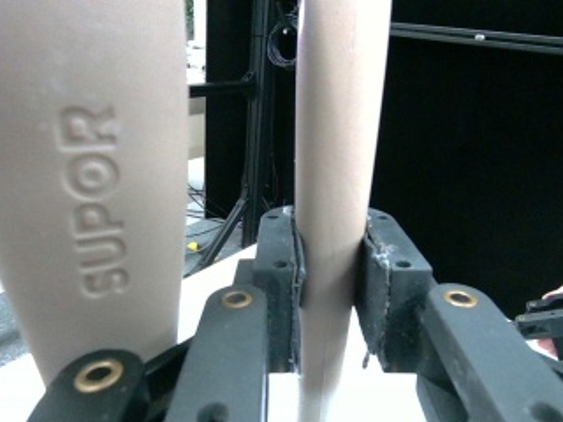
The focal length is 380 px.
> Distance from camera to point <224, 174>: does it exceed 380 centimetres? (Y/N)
N
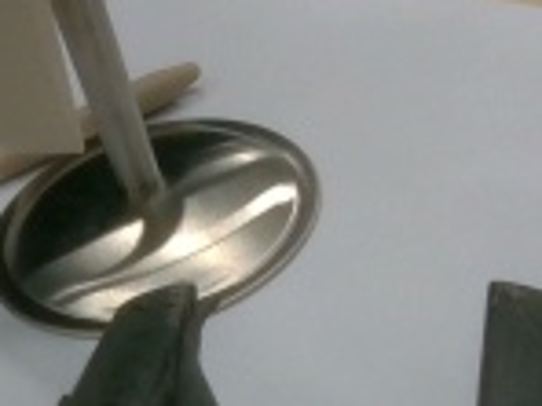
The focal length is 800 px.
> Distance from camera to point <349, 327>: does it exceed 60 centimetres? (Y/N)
N
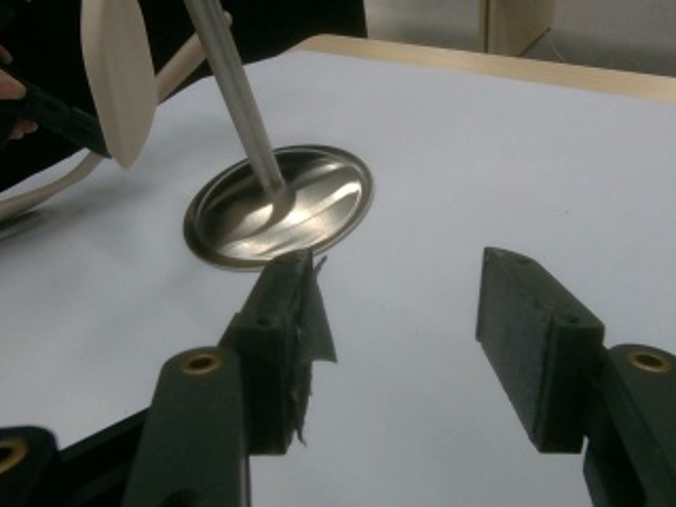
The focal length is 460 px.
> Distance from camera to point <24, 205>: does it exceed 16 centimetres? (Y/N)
Y
